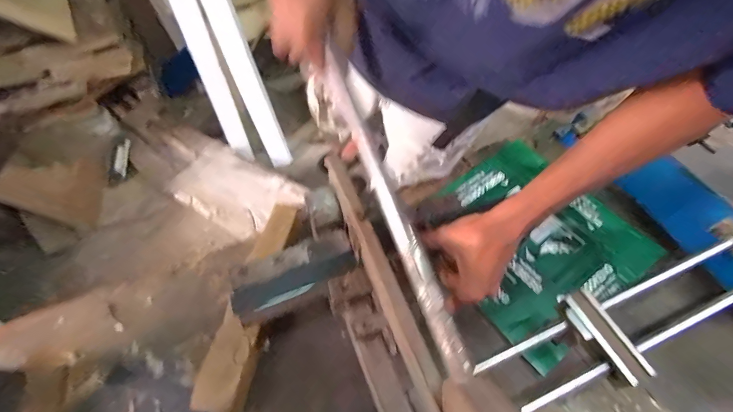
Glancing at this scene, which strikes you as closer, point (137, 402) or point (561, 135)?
point (137, 402)

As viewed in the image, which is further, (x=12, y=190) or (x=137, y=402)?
(x=12, y=190)

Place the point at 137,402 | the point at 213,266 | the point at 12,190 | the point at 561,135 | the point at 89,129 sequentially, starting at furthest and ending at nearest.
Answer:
1. the point at 89,129
2. the point at 12,190
3. the point at 561,135
4. the point at 213,266
5. the point at 137,402

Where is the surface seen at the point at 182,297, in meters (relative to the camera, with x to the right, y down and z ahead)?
(-0.266, 0.132, 0.493)

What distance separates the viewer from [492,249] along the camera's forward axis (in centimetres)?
33.5

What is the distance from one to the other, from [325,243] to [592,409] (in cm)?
36.9

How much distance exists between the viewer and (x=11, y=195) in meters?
1.47

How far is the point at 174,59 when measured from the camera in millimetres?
1731

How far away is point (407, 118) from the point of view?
19.90 inches

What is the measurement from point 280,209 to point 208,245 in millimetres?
1121

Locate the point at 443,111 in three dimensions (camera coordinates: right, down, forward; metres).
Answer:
(0.097, -0.120, 0.433)

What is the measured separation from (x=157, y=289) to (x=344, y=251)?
1.009 feet

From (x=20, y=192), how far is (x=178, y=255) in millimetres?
711

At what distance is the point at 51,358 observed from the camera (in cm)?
44.9

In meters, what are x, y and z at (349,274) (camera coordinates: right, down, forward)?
(-0.019, 0.077, 0.385)

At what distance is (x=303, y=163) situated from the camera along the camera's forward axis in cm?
163.8

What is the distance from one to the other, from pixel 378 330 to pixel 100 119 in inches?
74.49

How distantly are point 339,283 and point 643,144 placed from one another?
0.31 metres

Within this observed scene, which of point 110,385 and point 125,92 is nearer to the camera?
point 110,385

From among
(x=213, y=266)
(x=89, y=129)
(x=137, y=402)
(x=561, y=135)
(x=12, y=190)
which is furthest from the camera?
(x=89, y=129)

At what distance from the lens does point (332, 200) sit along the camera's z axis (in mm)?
418

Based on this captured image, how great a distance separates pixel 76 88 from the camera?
146.2 cm

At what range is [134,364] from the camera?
0.45 metres
